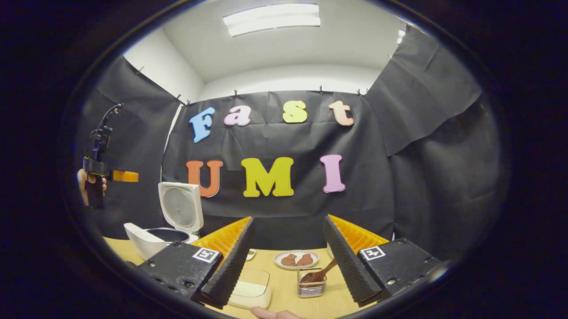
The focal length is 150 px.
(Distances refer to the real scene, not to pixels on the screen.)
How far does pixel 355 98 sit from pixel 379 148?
0.653 meters

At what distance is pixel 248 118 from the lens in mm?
1108

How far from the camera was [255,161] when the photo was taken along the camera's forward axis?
3.334 ft

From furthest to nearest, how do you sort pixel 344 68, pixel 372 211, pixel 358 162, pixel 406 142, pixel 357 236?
pixel 344 68 → pixel 358 162 → pixel 372 211 → pixel 406 142 → pixel 357 236

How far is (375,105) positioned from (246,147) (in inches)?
47.29

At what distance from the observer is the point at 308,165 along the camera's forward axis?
3.351ft

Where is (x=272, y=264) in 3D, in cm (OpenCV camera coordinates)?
(-6.0, 53.5, 49.0)

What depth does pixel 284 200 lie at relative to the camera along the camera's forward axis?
97.6 cm

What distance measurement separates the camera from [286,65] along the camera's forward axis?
195.5 cm

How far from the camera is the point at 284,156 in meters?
1.035

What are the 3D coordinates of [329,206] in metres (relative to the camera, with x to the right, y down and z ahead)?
(0.308, 0.354, 0.919)

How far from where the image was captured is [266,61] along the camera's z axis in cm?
187.5

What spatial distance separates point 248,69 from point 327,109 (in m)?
1.923

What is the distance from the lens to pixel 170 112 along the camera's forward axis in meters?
0.917

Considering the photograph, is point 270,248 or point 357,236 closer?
point 357,236

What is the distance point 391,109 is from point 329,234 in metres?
1.163

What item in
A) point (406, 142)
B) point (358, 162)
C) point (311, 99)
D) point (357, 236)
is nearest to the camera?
point (357, 236)

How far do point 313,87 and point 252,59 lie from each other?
150.2cm

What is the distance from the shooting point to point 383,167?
88.0cm

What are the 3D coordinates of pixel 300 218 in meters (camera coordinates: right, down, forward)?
(0.108, 0.447, 0.927)

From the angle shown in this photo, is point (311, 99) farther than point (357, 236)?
Yes

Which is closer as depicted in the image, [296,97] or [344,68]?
[296,97]

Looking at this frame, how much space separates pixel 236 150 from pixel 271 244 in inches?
32.66
